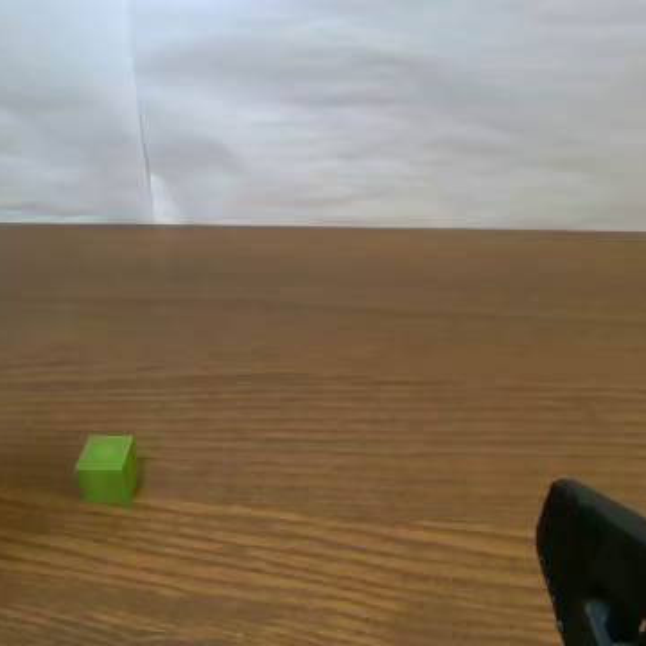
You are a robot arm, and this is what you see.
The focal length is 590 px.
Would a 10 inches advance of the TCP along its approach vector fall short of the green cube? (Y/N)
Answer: N
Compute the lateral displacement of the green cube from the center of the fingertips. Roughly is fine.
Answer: 3 inches left
